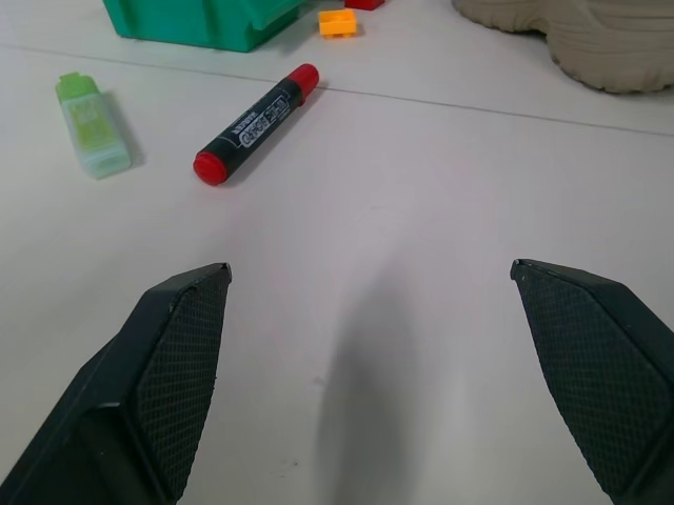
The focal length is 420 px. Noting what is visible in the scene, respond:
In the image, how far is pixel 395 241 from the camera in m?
0.18

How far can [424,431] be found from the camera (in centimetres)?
12.3

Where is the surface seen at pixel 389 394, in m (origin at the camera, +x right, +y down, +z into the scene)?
(0.018, 0.045, 0.132)

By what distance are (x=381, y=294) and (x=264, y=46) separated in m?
0.28

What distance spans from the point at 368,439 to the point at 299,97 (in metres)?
0.22

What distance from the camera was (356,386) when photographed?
13.4 centimetres

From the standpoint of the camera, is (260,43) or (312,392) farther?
(260,43)

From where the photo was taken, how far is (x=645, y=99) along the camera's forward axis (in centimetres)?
26.3

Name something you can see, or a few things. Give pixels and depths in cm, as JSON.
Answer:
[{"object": "red marker", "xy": [256, 122], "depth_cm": 23.7}]

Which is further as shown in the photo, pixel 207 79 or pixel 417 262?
pixel 207 79

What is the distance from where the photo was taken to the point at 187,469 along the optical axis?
2.75 inches

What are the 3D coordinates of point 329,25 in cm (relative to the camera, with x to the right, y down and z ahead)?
(-0.3, -19.2, 35.0)

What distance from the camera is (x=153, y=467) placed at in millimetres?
60

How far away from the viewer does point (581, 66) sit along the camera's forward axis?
0.878 feet

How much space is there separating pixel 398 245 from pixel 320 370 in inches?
2.58

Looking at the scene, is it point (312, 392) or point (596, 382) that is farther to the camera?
point (312, 392)

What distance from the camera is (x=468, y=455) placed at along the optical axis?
0.12 m

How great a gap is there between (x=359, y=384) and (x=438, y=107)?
0.20 meters
